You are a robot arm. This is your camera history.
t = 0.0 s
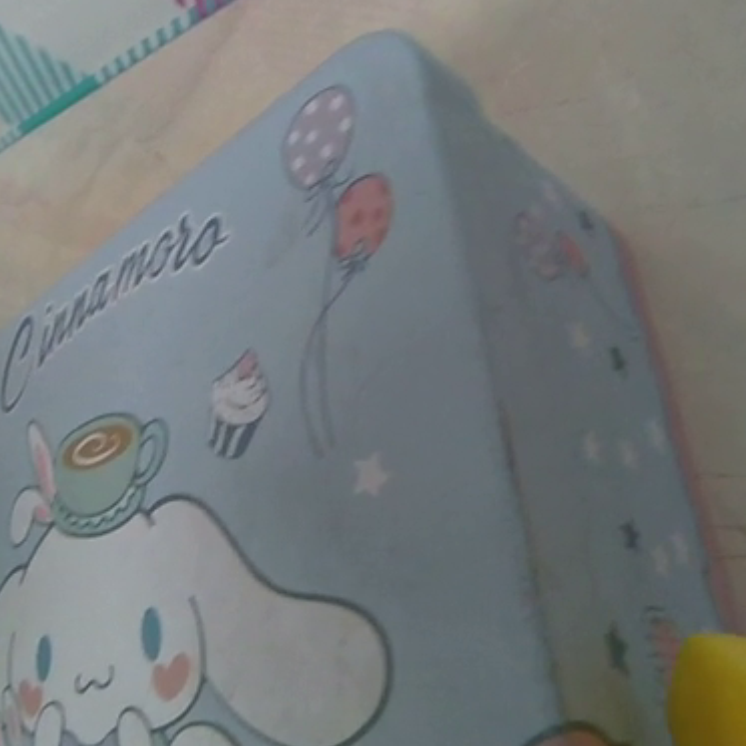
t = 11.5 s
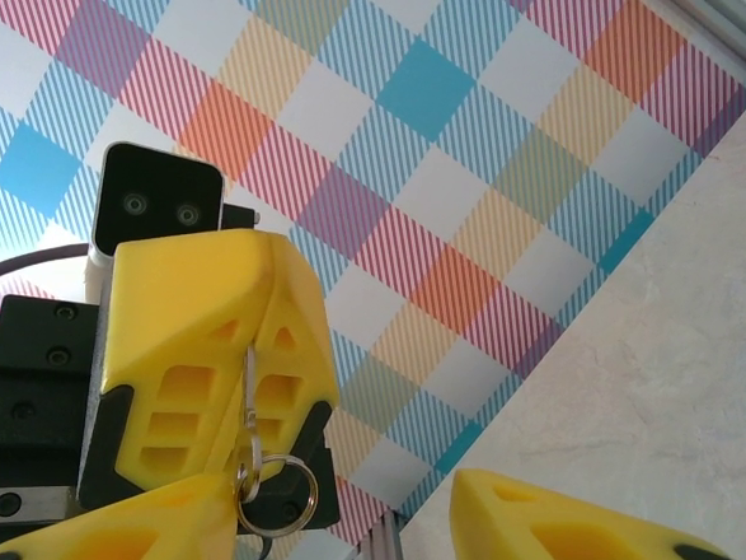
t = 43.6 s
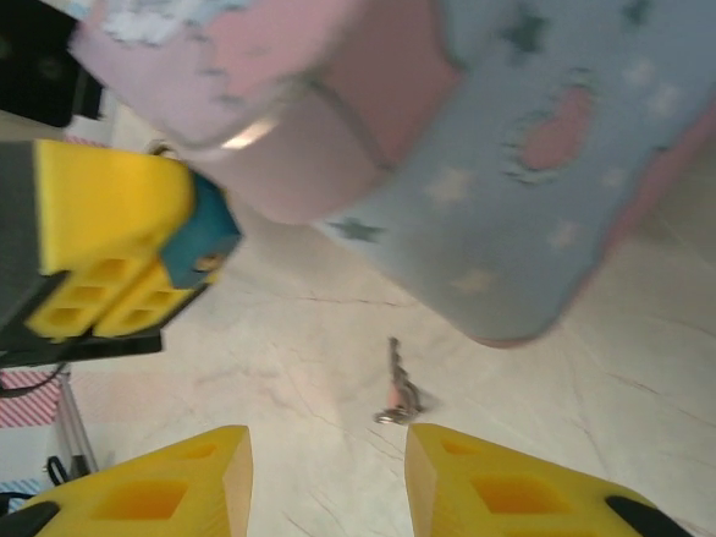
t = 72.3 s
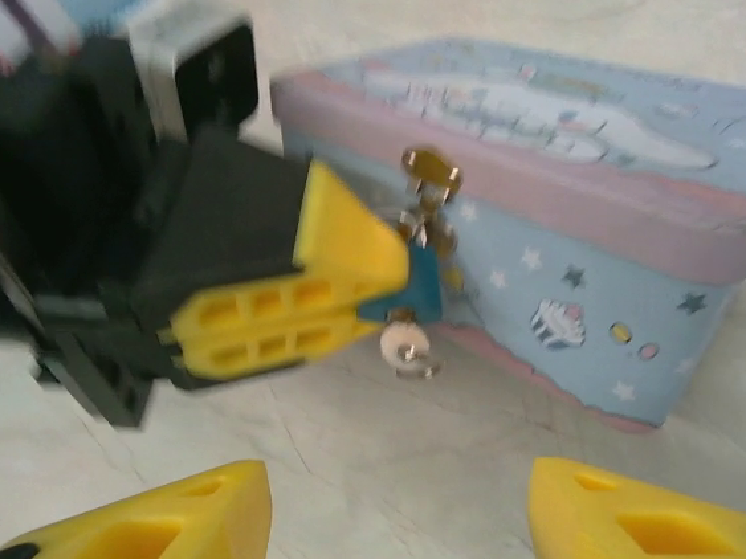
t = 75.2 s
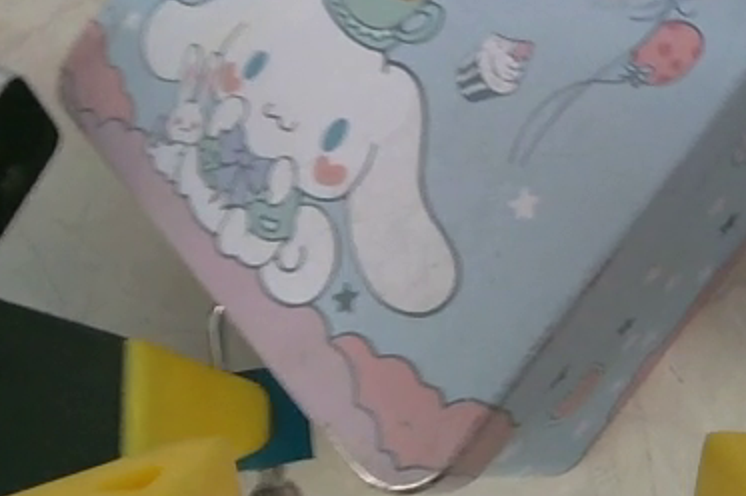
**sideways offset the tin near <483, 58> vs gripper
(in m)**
0.004m right

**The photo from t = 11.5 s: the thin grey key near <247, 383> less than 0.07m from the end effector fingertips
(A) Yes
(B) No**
A

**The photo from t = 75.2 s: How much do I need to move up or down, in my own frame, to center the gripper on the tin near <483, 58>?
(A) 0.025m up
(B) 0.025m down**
A

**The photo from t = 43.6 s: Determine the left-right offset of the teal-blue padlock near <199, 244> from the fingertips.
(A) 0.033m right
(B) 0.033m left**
B

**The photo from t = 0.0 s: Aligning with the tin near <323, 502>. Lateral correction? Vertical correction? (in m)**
0.003m right / 0.011m up

